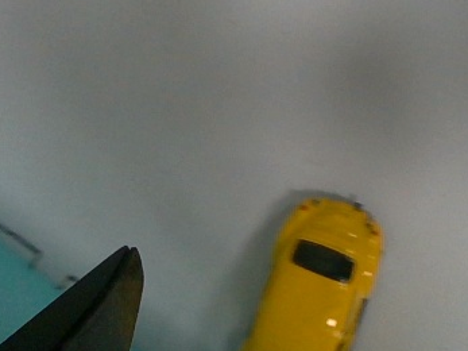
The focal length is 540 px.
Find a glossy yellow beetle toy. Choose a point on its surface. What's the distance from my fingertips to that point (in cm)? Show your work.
Where the fingertips would meet: pixel (348, 251), depth ~ 10.2 cm
Glossy yellow beetle toy: pixel (310, 332), depth ~ 20.7 cm
Forward = object depth - fingertip depth = 20.7 - 10.2 = 10.5 cm
Right of the fingertips ~ -0.5 cm
Down from the fingertips ~ 5.4 cm
Straight-line distance = sqrt(forward**2 + right**2 + down**2) = sqrt(10.5**2 + (-0.5)**2 + 5.4**2) = 11.8 cm
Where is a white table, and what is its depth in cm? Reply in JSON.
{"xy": [439, 10], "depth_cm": 24.1}
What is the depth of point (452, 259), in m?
0.238
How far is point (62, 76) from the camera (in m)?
0.286
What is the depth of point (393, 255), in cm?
24.4
